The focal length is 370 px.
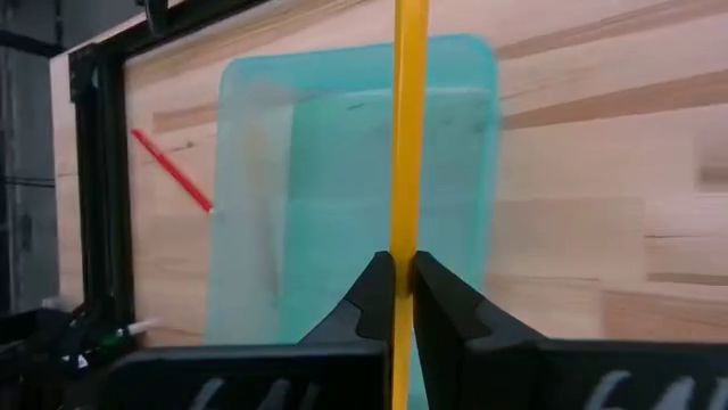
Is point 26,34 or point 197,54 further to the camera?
point 26,34

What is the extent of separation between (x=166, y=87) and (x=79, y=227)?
25.3 cm

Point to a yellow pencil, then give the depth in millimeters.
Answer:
[408, 104], 93 millimeters

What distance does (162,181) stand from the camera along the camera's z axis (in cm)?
40.7

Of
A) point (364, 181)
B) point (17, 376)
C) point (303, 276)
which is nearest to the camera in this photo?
point (364, 181)

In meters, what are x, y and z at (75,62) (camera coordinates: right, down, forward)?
(-0.364, -0.177, 0.450)

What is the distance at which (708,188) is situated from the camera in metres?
0.18

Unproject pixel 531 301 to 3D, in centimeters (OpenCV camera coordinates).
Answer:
(9.9, 5.8, 22.6)

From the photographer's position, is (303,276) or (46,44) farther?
(46,44)

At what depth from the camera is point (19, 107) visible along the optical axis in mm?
2519

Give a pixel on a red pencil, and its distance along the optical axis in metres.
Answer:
(172,170), 0.395 metres

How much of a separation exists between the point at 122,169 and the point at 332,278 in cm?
31.7

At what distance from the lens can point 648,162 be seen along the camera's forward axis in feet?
0.65

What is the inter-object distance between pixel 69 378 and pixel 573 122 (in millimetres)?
526

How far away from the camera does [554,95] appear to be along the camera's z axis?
0.22 m

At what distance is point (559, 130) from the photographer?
0.713 feet

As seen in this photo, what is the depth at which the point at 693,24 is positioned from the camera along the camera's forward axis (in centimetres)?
18.8

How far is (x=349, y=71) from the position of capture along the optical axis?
0.29 m

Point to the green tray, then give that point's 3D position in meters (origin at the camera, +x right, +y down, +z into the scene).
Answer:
[364,171], at (-0.005, -0.027, 0.284)

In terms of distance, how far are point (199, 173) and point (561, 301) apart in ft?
1.12
